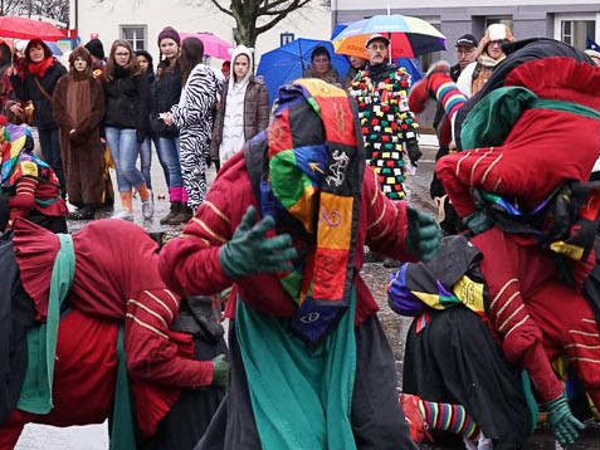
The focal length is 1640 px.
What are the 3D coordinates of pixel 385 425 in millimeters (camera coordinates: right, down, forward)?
(271, 637, 5209)

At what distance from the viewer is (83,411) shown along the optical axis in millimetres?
6443

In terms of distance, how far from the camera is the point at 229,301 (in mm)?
5538

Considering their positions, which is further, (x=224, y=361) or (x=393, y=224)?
(x=224, y=361)

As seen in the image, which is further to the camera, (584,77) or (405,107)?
(405,107)

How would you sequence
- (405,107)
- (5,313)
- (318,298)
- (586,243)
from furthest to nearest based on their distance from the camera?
(405,107) > (586,243) > (5,313) > (318,298)

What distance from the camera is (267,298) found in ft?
16.8

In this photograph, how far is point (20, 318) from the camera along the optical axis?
20.3 ft

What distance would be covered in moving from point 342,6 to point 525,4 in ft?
18.3

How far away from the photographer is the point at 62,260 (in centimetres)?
627

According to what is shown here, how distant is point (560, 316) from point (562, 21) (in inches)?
813

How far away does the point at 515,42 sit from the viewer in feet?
26.2

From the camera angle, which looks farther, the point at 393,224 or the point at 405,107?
the point at 405,107

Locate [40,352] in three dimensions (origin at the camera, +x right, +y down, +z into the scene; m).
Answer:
(-0.96, 0.48, 6.20)

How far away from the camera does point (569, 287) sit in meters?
7.65

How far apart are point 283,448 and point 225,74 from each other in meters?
13.2

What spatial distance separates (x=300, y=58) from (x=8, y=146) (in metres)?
8.69

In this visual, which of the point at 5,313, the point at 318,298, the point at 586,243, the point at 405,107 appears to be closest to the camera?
the point at 318,298

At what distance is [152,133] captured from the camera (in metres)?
17.4

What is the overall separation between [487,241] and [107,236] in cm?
204

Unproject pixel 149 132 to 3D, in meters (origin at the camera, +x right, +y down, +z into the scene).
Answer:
(-1.57, -0.96, 17.46)

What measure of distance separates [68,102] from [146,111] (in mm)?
848

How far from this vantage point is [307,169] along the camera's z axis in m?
4.99
